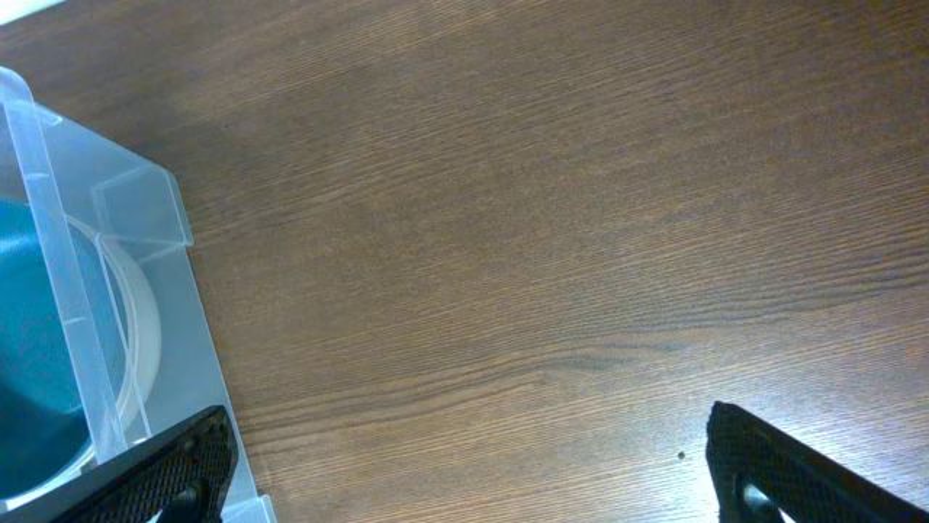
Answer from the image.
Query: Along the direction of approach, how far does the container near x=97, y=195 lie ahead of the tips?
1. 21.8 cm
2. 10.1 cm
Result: 1.
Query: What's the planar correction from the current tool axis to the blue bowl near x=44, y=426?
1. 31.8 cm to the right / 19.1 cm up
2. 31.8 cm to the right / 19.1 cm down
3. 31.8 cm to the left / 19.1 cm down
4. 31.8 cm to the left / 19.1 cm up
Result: 3.
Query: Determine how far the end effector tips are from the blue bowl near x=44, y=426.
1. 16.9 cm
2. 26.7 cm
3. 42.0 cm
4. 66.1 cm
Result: 3.
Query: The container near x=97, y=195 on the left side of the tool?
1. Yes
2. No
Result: 1.
